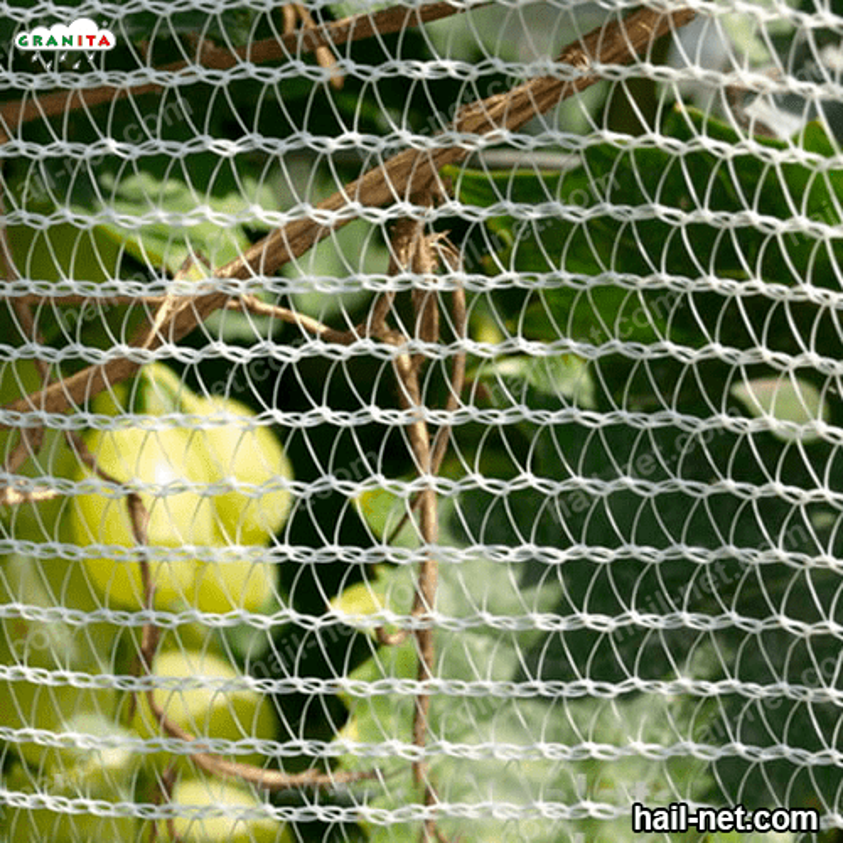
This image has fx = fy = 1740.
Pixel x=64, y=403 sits 570 mm from the camera.
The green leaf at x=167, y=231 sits 615 mm from the camera.
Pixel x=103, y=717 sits 622 mm from the camera.
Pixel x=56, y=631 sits 620 mm from the camera.
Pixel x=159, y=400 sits 603 mm from the camera.
